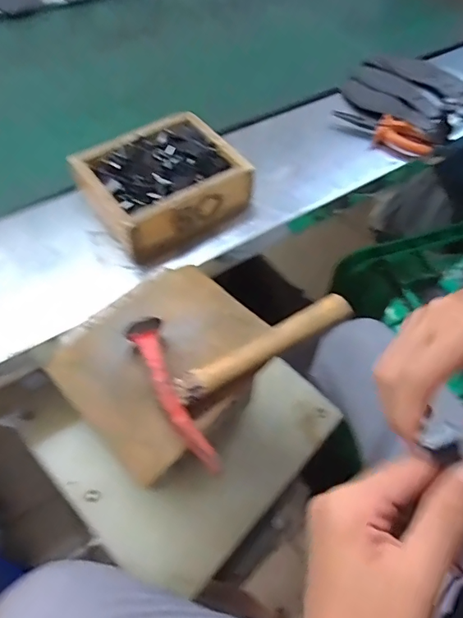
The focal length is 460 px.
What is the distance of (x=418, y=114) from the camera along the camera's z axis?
69.2cm

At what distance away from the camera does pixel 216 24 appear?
0.916 m

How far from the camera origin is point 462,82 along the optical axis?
764 millimetres

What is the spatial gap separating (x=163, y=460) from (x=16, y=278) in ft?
0.928

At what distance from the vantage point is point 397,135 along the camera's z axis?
66.2 cm

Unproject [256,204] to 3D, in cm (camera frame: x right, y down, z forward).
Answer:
(3.4, -14.2, 61.3)

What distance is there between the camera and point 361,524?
0.232 m

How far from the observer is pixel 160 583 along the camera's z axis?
0.491 metres

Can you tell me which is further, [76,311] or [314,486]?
[314,486]

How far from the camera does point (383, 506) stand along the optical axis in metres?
0.238

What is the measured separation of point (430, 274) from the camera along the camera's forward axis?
79.9cm

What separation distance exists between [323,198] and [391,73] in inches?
13.56

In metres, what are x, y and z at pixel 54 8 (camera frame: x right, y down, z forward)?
(-0.383, -0.648, 0.954)

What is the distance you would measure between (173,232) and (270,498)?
0.319 m

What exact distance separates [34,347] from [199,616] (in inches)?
11.70

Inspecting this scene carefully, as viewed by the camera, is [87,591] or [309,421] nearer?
[87,591]

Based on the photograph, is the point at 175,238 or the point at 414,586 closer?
the point at 414,586

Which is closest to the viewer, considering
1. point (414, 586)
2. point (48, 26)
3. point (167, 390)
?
point (414, 586)

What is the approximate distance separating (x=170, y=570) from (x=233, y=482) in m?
0.102

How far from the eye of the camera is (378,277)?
0.813 metres

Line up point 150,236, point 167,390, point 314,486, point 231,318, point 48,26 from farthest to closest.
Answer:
point 314,486 > point 48,26 > point 150,236 > point 231,318 > point 167,390

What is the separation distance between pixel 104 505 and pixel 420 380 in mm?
402

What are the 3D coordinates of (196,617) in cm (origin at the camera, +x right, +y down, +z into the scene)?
(-3.0, 26.7, 43.9)
